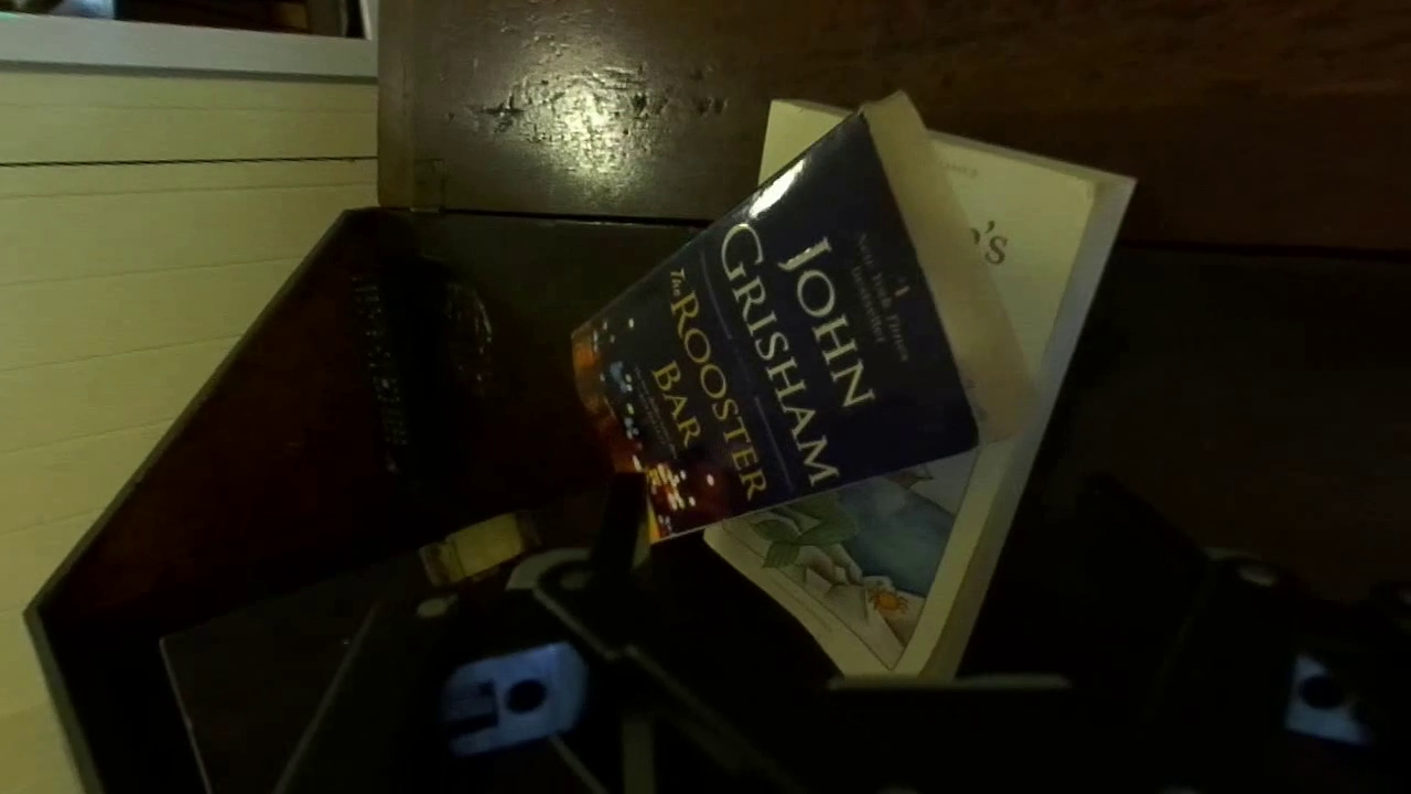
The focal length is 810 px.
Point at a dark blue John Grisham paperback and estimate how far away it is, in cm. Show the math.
Pixel: (766, 376)
Opposite edges: (711, 227), (811, 492)
Apparent span = sqrt((811 - 711)^2 + (492 - 227)^2) = 283 px
Actual span: about 10.1 cm
Depth = focal length * actual span / apparent span = 810 * 10.1 / 283 = 28.9 cm
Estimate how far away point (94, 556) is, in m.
0.514
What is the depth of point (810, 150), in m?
0.251
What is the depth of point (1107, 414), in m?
0.259
